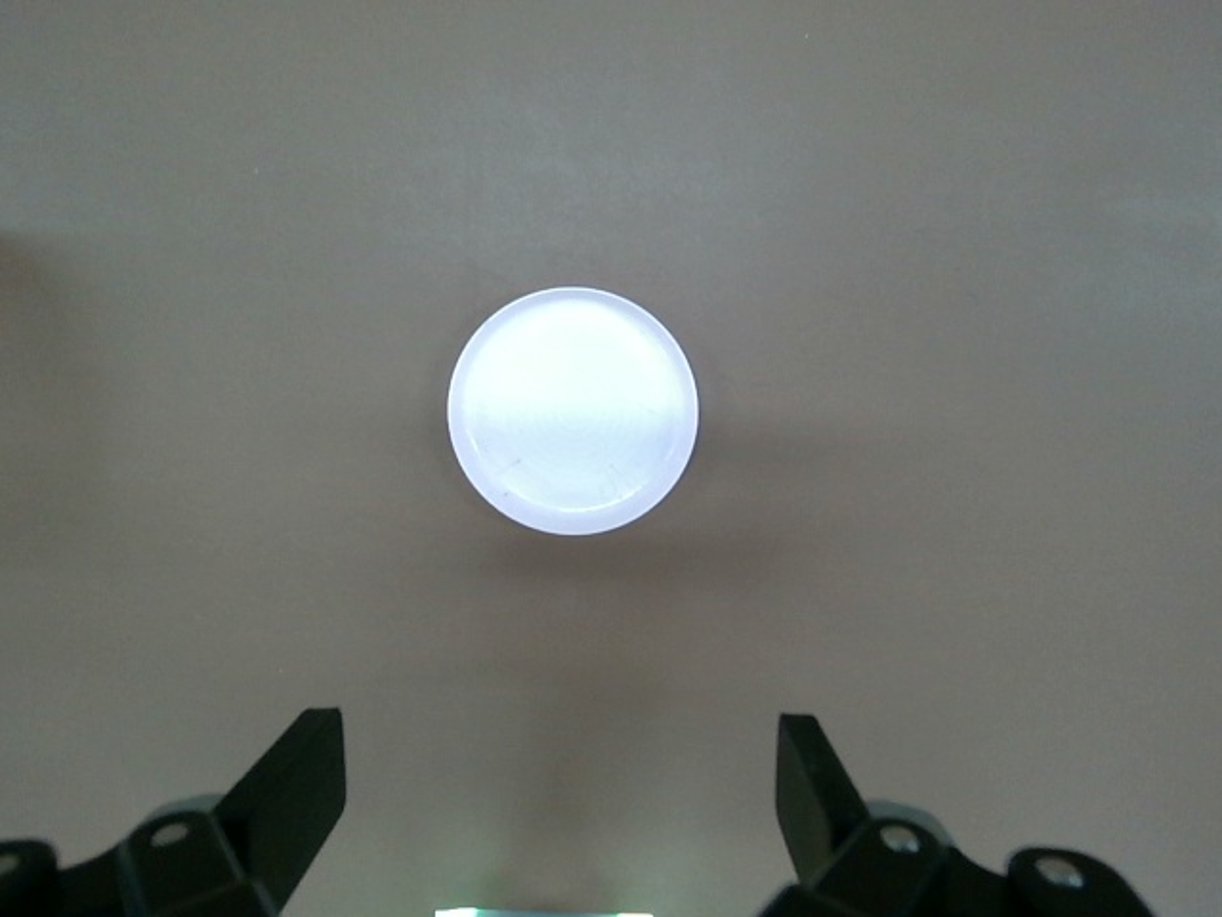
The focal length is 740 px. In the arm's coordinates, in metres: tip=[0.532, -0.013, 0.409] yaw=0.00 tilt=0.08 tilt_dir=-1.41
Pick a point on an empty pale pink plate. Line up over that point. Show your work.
Empty pale pink plate: pixel (571, 411)
Where the gripper would land: (589, 438)
Offset right in the image ≈ -0.012 m
Offset up in the image ≈ 0.020 m
Image right, in the arm's axes = (cos(yaw), sin(yaw)) = (cos(0.00), sin(0.00)) = (1.000, 0.000)
Image up, in the arm's axes = (-sin(yaw), cos(yaw)) = (0.000, 1.000)
Move = offset right × image right + offset up × image up = -0.012 × (1.000, 0.000) + 0.020 × (0.000, 1.000) = (-0.012, 0.020) m
Target = tip + move = (0.532, -0.013) + (-0.012, 0.020) = (0.520, 0.007) m
Length of the move = √((-0.012)² + 0.020²) = 0.023 m
Lined up already (within 0.02 m)? 0.023 ≥ 0.02, so no
